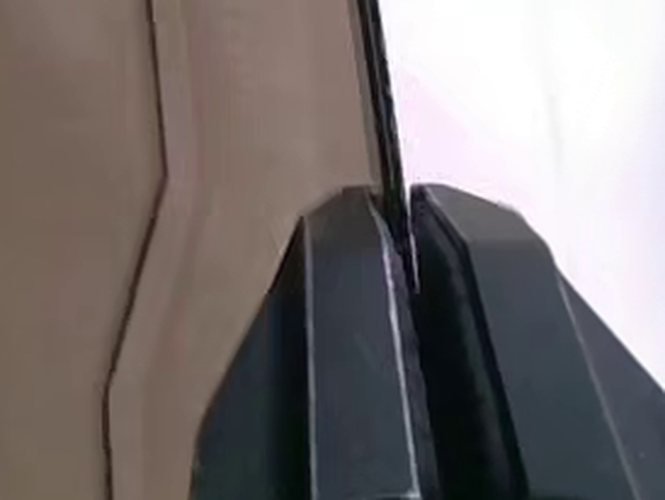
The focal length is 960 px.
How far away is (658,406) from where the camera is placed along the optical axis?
0.069 m

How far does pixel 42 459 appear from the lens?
12.3 cm

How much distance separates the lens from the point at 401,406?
2.53 inches

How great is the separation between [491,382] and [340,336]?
0.036 ft

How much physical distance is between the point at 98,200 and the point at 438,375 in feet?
0.234

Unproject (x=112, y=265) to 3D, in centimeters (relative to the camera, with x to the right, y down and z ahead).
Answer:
(-3.0, 0.2, 12.9)

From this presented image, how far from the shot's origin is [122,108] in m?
0.132

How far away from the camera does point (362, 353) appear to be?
0.068 metres

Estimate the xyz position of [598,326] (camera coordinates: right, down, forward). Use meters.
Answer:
(0.020, 0.006, 0.074)

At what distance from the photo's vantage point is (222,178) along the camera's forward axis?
13.5 cm

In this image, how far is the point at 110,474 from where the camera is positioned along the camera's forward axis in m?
0.128

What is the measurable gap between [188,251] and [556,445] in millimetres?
79

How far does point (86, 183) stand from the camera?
0.424ft

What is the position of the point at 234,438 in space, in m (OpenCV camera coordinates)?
(-0.007, 0.013, 0.066)

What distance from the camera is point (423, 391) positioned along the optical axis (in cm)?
6.7
